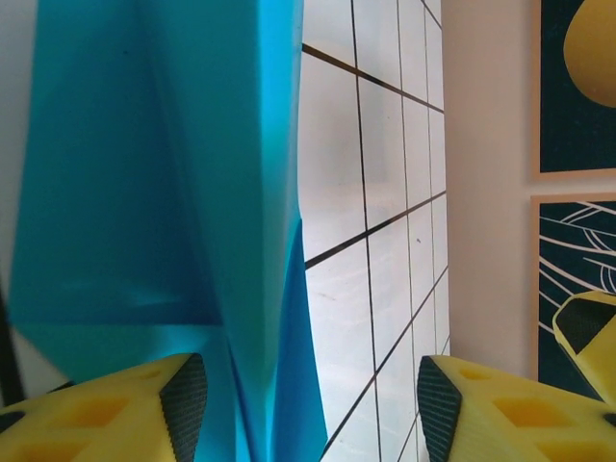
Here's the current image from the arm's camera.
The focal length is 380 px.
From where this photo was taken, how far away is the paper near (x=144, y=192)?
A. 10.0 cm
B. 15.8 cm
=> A. 10.0 cm
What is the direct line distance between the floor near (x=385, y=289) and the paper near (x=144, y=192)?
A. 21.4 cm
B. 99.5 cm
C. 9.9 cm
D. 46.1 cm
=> A. 21.4 cm
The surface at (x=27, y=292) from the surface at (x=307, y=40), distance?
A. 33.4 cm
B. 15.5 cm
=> B. 15.5 cm
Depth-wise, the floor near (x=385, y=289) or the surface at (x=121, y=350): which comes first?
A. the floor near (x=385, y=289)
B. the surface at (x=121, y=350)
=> B. the surface at (x=121, y=350)
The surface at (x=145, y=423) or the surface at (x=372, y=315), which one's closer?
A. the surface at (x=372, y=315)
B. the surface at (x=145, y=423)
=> B. the surface at (x=145, y=423)
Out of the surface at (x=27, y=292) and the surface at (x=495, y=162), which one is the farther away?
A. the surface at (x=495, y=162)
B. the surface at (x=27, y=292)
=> A. the surface at (x=495, y=162)
